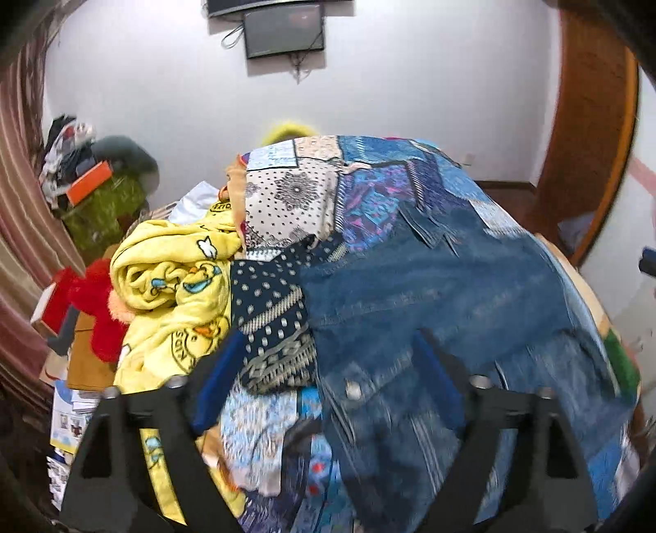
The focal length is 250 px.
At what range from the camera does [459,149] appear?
4.823ft

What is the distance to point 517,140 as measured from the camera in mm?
1412

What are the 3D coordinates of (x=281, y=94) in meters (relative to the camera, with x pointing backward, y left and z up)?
(-1.115, 0.255, 0.908)

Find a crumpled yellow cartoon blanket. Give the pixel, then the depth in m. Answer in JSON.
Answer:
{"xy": [172, 287], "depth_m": 0.371}

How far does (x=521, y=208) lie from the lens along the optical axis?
149.7 cm

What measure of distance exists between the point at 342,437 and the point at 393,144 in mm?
751

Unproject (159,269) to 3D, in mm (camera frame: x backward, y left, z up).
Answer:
(-353, 283, -9)

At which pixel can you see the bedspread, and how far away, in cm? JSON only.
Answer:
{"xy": [271, 304], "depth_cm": 37.6}

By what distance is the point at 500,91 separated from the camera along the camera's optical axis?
112.9 centimetres

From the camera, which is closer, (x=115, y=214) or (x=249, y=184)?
(x=249, y=184)

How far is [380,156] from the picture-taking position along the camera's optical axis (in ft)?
2.145

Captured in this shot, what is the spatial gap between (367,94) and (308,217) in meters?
1.083

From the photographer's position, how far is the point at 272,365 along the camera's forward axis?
308 millimetres

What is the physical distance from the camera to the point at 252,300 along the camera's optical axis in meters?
0.375

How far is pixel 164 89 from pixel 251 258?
4.195 ft

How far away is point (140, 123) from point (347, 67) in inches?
48.30

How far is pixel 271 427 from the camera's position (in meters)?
0.280

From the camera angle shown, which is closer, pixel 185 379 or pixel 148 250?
pixel 185 379

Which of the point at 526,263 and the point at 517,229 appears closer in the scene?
the point at 526,263
